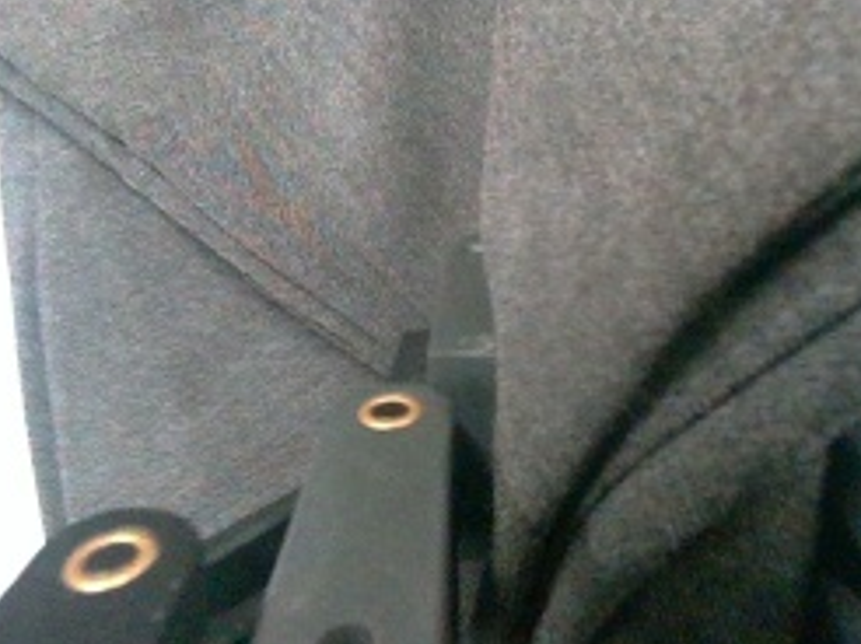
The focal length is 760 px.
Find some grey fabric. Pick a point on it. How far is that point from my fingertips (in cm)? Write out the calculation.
Where the fingertips would meet: at (584, 288), depth ~ 11.2 cm
Grey fabric: at (113, 341), depth ~ 14.6 cm
Forward = object depth - fingertip depth = 14.6 - 11.2 = 3.4 cm
Right of the fingertips ~ -8.8 cm
Down from the fingertips ~ 1.2 cm
Distance = sqrt(forward**2 + right**2 + down**2) = sqrt(3.4**2 + (-8.8)**2 + 1.2**2) = 9.5 cm
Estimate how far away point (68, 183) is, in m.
0.16
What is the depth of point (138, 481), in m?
0.13
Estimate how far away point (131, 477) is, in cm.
13.4
